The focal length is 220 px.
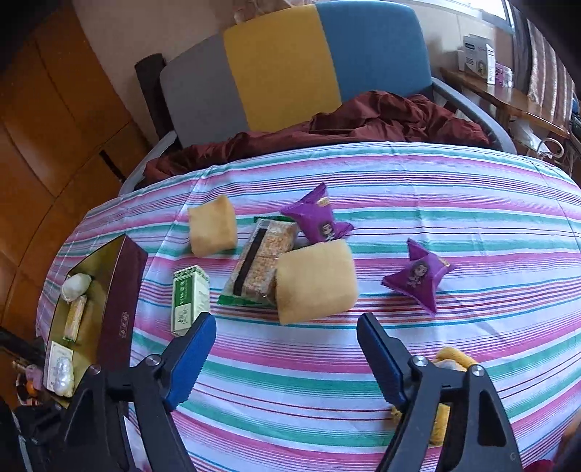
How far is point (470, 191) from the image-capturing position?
0.216 meters

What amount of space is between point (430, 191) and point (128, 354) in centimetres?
44.0

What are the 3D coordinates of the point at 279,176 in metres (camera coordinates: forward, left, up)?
(0.324, 0.010, 0.115)

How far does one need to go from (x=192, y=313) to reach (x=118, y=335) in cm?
13.1

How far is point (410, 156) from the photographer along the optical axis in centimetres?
28.0

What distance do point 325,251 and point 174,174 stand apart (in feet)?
1.697

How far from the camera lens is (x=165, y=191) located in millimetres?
422

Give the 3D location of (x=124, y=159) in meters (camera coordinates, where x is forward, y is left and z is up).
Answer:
(1.004, 0.979, 0.570)

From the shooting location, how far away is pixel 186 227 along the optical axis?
0.325 meters

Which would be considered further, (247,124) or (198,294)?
(247,124)

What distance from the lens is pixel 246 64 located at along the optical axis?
1.991 feet

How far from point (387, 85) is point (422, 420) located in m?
0.899

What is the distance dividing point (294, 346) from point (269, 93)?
2.796ft

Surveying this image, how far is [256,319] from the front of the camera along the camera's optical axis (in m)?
0.205

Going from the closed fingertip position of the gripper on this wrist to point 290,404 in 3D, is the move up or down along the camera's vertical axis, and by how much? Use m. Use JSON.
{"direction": "down", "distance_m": 0.087}

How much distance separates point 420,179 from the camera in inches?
9.86

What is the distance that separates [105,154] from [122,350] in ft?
4.158

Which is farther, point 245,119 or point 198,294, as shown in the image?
point 245,119

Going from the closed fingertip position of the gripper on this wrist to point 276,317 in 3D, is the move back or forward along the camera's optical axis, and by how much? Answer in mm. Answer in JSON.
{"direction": "forward", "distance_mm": 72}

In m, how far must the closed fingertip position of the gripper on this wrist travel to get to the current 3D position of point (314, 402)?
0.088

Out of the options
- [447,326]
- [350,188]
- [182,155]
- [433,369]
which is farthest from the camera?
[182,155]

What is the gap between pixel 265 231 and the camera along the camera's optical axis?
238mm

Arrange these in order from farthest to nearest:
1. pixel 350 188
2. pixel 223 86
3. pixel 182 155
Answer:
pixel 223 86, pixel 182 155, pixel 350 188

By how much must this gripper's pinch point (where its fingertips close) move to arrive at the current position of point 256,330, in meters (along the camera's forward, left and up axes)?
(0.069, 0.028, -0.035)

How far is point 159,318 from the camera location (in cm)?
23.6

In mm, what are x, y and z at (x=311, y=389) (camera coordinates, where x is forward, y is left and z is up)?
(156, -21, -111)
